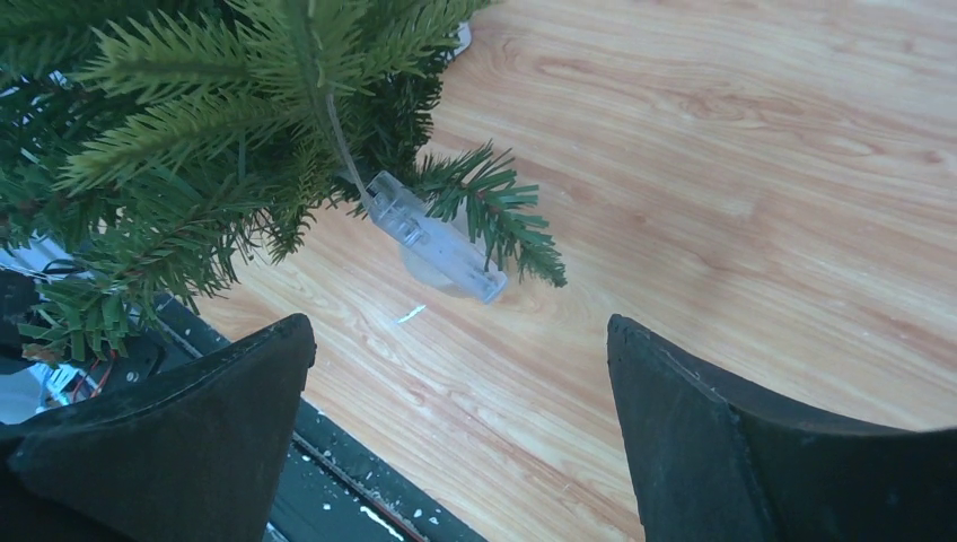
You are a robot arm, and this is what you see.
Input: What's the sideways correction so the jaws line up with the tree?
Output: left by 5.0 centimeters
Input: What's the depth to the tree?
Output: about 10.5 centimeters
